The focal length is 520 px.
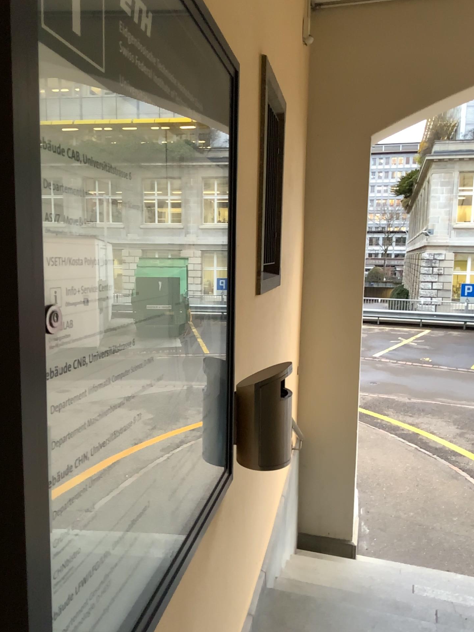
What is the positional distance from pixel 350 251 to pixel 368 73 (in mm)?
1283

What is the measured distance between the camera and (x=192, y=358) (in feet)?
3.83

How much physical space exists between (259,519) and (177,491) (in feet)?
4.21

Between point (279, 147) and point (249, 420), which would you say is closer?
point (249, 420)

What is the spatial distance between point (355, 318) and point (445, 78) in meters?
1.79

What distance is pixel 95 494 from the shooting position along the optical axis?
717 mm

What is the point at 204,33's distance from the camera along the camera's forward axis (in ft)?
3.62

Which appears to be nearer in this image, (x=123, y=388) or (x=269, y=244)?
(x=123, y=388)

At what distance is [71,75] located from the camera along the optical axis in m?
0.64

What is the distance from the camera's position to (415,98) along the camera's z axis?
12.1ft

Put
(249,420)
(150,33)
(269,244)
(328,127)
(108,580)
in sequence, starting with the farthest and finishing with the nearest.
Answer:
(328,127)
(269,244)
(249,420)
(150,33)
(108,580)

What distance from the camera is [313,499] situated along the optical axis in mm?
4216

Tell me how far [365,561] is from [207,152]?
3670 mm

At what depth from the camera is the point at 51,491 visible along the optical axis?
61 cm

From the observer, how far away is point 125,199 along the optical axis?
2.56ft

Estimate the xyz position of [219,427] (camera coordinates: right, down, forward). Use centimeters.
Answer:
(-5, 32, 153)

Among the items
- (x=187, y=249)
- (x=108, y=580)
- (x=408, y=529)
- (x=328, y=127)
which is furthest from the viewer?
(x=408, y=529)

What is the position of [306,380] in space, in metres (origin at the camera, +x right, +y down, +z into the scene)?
(0.54, 0.50, 4.10)

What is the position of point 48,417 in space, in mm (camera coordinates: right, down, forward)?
(-215, 116, 600)

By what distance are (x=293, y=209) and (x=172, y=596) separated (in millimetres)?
2070

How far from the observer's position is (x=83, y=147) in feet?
2.15

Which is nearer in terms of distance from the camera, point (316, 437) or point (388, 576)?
point (388, 576)

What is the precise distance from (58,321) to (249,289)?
1.37 m
